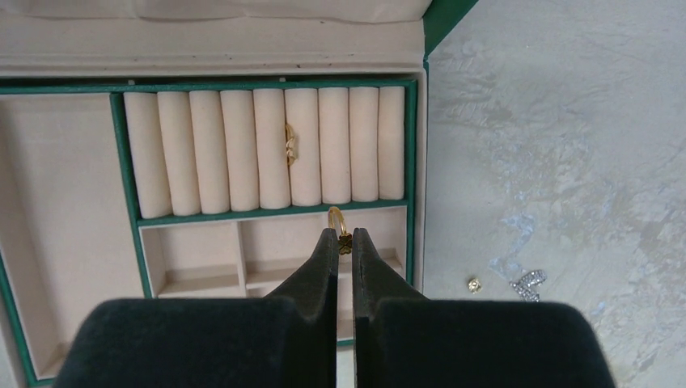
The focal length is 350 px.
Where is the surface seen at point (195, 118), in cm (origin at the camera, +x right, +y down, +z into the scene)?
(-7.6, -4.0, 17.2)

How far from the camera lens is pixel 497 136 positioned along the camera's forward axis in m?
0.26

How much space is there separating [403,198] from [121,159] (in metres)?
0.15

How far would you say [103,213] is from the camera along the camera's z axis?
18.5 cm

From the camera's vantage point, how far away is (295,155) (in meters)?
0.18

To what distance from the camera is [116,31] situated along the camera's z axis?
0.15m

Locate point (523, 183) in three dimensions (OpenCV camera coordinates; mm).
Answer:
(137, -13, 275)

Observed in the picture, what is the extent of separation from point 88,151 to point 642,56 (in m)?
0.38

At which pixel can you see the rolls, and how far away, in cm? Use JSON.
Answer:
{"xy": [243, 149], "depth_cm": 17.9}

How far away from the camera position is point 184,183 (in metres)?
0.18

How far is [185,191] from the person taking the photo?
179 millimetres

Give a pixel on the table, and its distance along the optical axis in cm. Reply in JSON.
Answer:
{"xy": [566, 121], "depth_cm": 26.9}

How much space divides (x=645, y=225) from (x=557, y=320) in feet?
1.20

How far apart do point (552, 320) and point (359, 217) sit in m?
0.17

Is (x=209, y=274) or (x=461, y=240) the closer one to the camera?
(x=209, y=274)

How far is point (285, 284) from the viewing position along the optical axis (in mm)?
87

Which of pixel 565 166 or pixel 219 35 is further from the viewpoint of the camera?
pixel 565 166

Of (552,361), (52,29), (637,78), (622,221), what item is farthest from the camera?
(622,221)

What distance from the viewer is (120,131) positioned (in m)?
0.17
